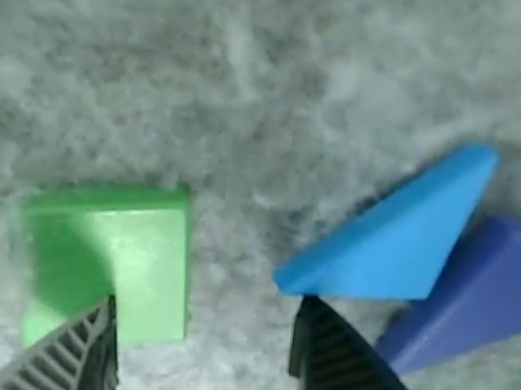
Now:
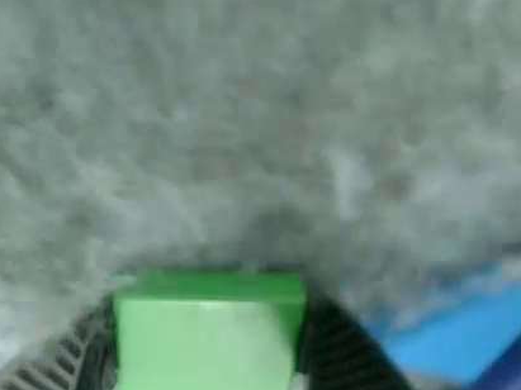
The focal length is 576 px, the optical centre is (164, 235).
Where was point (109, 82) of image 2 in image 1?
out of view
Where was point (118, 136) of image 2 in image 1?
[24, 30]
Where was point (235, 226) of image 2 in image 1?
[153, 128]
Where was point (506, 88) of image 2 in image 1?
out of view
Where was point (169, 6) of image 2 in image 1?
out of view
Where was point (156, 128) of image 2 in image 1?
[61, 21]
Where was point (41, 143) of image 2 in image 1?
out of view
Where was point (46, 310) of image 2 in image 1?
out of view
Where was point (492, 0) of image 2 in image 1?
out of view
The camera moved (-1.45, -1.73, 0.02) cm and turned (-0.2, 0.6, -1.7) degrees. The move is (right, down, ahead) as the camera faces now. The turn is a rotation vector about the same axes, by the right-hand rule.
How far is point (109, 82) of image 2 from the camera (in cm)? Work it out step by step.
In image 1: out of view, so can't triangulate
Depth by eye ≈ 8.4 cm
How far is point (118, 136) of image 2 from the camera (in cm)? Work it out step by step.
In image 1: (24, 30)
Lens distortion: small
Corrected for the turn = (24, 30) rotated by (0.2, -0.6, 1.7) degrees = (24, 23)
Shift in y = 23 - 136 = -113 px
Pixels from centre = 23 - 235 = -212 px
Depth = (focal length × move down - pixels from centre × move ahead) / shift = (576 × (-1.73) - (-212) × 0.02) / (-113) = (-996.48 - (-4.24)) / (-113) = -992.24 / (-113) = 8.8 cm
